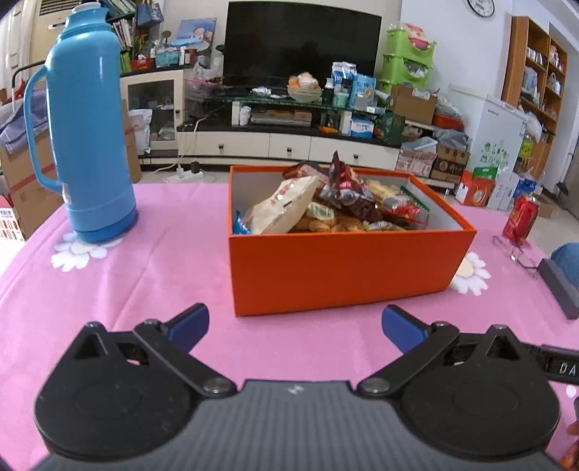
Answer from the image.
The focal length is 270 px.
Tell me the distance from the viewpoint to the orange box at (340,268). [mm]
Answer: The camera is 257 mm from the orange box at (340,268).
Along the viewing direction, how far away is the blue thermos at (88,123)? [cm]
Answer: 25.9 cm from the camera.
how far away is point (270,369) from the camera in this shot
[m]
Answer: Approximately 0.227 m.
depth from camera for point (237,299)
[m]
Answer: Its depth is about 0.258 m.
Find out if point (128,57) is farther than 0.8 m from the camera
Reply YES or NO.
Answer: YES
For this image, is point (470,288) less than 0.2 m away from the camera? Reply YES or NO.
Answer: NO
